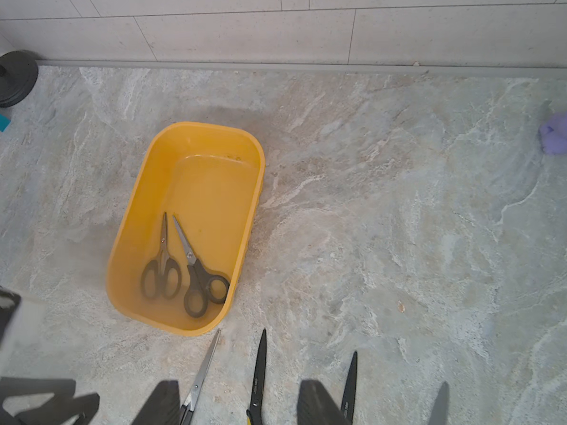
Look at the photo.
In this picture, how far from the camera is pixel 472,240?
A: 59.7 centimeters
B: 41.9 centimeters
C: 85.1 centimeters
B
From the camera's point of view, is pixel 55,77 or pixel 165,363 farther away?
A: pixel 165,363
B: pixel 55,77
B
Check the photo: how much farther is pixel 554,151 than pixel 566,422?
A: 11.8 centimeters
B: 7.0 centimeters
B
